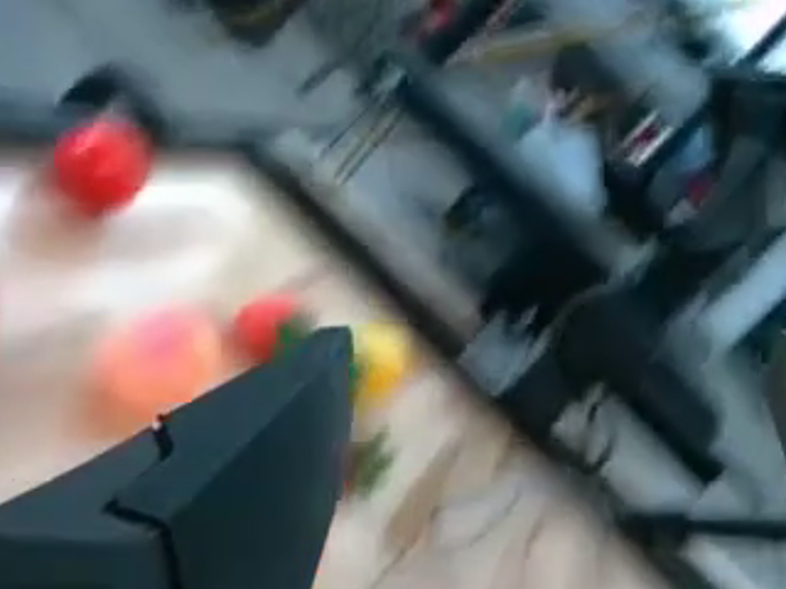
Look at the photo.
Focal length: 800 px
If paint floods the photo upward from the bottom, does the red fruit at (101, 163) stay clear of it longer than the orange toy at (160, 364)?
Yes.

Sliding the camera sideways to centre the red fruit at (101, 163), which way should it move, right or left?
Left.

